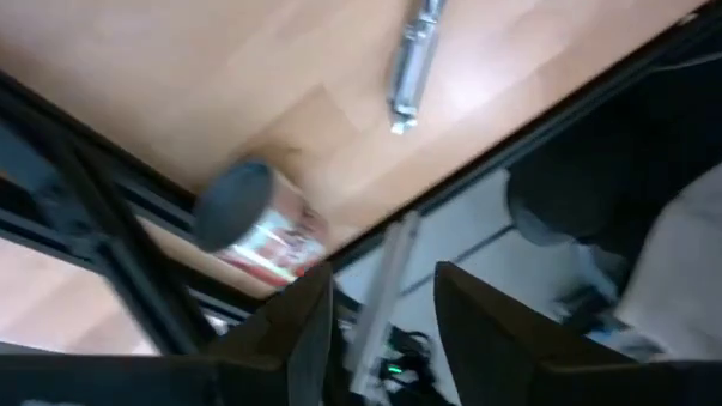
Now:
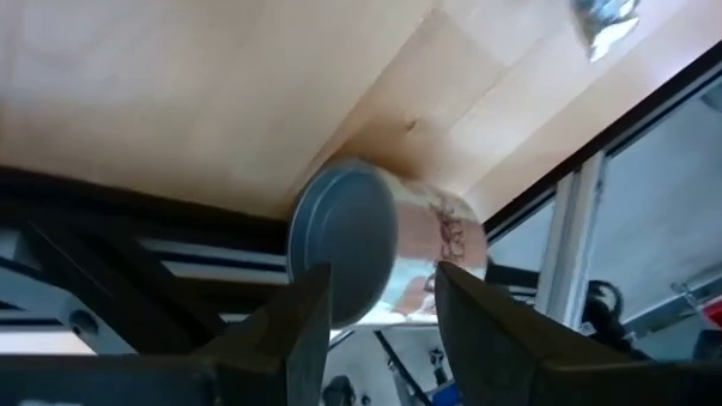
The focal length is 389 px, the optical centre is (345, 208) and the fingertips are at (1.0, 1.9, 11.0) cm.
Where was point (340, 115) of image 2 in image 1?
[249, 133]
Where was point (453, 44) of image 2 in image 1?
[327, 109]
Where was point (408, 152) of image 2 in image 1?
[291, 169]
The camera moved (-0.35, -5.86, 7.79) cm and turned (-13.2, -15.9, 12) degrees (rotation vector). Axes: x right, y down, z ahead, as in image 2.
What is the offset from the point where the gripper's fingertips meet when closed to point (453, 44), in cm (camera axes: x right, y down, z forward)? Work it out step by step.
Match in image 1: (327, 109)
Lens distortion: small
With the camera's turn undone = (327, 109) rotated by (13.2, 15.9, -12) degrees = (407, -2)
Shift in x = 407 − 453 = -46 px
Pixels from centre = 407 − 345 = 62 px
Depth = (focal length × move right − pixels from centre × move ahead) ÷ shift = (389 × (-0.35) − 62 × 7.79) ÷ (-46) = (-136.15 − 482.98) ÷ (-46) = -619.13 ÷ (-46) = 13.5 cm
Right of the camera = (x − centre x) × depth ÷ focal length = (453 − 345) × 13.5 ÷ 389 = 3.7 cm
Down from the camera = (y − centre y) × depth ÷ focal length = (44 − 208) × 13.5 ÷ 389 = -5.7 cm
From the fingertips = (right, down, depth) − fingertips = (3.7, -5.7, 13.5) − (1.0, 1.9, 11.0) = (2.7, -7.6, 2.5) cm
Is that point where the fingertips would close? no
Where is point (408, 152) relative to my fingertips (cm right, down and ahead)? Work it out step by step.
Match in image 1: (291, 169)
Lens distortion: small
With the camera's turn undone = (291, 169) rotated by (13.2, 15.9, -12) degrees = (382, 76)
Shift in y = 76 − 152 = -76 px
Pixels from centre = 76 − 208 = -132 px
Depth = (focal length × move down − pixels from centre × move ahead) ÷ shift = (389 × (-5.86) − (-132) × 7.79) ÷ (-76) = (-2279.54 − (-1028.28)) ÷ (-76) = -1251.26 ÷ (-76) = 16.5 cm
Right of the camera = (x − centre x) × depth ÷ focal length = (408 − 345) × 16.5 ÷ 389 = 2.7 cm
Down from the camera = (y − centre y) × depth ÷ focal length = (152 − 208) × 16.5 ÷ 389 = -2.4 cm
From the fingertips = (right, down, depth) − fingertips = (2.7, -2.4, 16.5) − (1.0, 1.9, 11.0) = (1.7, -4.3, 5.5) cm
Is that point where the fingertips would close? no
